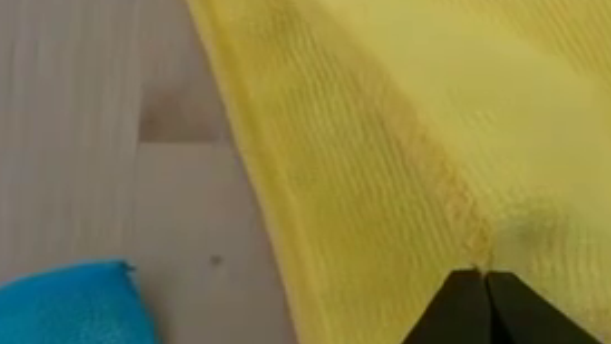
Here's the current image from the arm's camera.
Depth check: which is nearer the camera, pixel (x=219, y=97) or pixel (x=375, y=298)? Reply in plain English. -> Closer: pixel (x=375, y=298)
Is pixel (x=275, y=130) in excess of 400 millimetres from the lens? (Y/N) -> N
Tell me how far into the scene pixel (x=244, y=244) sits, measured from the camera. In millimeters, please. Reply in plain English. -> 173 millimetres, roughly.
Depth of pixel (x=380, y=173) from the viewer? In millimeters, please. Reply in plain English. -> Maybe 160 millimetres.
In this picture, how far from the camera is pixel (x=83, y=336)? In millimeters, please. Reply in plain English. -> I'd estimate 168 millimetres.
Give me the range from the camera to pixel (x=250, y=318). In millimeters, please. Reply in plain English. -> Around 168 millimetres.
